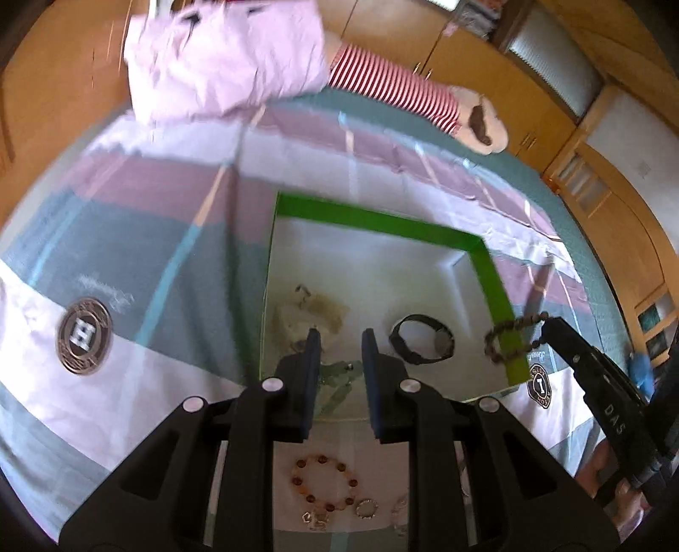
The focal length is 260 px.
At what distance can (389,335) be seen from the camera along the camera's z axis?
0.273 m

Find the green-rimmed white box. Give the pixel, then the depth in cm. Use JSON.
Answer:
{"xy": [382, 222], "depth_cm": 28.5}

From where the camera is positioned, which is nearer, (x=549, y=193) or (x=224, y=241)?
(x=224, y=241)

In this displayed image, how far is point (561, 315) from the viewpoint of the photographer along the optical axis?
16.59 inches

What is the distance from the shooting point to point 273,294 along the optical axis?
0.235m

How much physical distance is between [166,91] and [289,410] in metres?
0.540

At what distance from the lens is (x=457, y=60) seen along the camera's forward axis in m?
0.790

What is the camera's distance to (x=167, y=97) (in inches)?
12.68

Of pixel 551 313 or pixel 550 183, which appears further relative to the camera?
pixel 550 183

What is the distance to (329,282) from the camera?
0.939ft

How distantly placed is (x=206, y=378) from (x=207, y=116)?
1.561ft

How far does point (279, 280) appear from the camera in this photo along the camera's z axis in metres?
0.267

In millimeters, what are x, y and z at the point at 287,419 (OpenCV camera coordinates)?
(-15, 44, 67)

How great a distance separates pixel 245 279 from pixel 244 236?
0.191ft

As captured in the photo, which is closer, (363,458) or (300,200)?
(363,458)

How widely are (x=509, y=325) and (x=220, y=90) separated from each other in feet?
2.025

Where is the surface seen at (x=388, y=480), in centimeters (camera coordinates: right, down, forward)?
(4.6, 19.6, 18.1)

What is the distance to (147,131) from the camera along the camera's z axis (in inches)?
13.03
